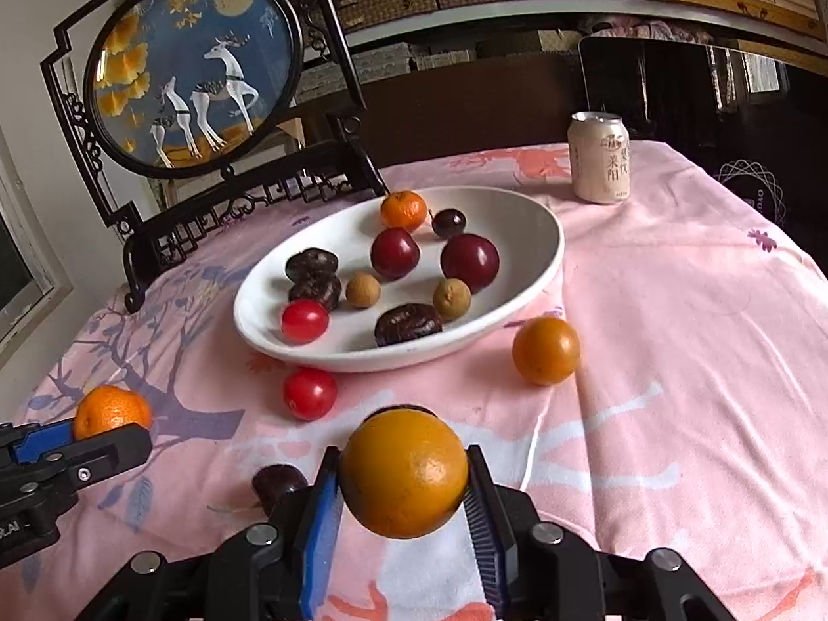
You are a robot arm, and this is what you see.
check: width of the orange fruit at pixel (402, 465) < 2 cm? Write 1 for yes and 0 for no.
0
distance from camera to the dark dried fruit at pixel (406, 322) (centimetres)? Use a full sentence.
From where the picture was taken, the dark dried fruit at pixel (406, 322) is about 23.0 cm away.
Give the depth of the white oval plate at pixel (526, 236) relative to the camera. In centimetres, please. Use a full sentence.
Seen from the camera, the white oval plate at pixel (526, 236) lies at a depth of 30.0 cm.
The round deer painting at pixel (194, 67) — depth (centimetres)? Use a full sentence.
Measured from the camera, the round deer painting at pixel (194, 67) is 36.7 cm away.
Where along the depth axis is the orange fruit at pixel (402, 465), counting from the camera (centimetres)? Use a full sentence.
Looking through the camera, the orange fruit at pixel (402, 465) is about 10.0 cm away.
